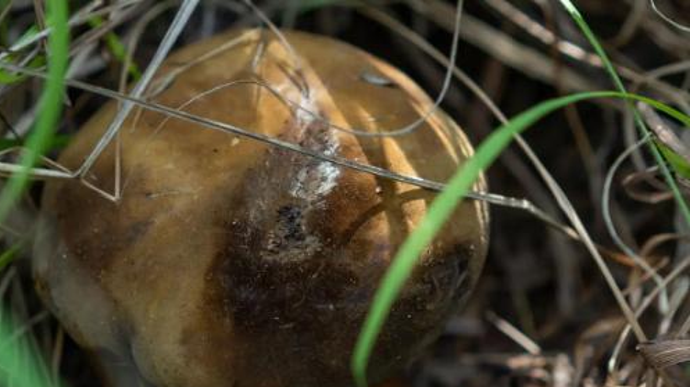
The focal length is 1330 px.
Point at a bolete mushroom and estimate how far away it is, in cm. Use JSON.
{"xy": [260, 222], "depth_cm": 22.6}
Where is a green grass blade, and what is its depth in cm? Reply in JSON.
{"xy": [435, 225], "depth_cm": 18.8}
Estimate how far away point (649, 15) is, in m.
0.294
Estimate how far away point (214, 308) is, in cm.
22.7
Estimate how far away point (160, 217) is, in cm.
23.1
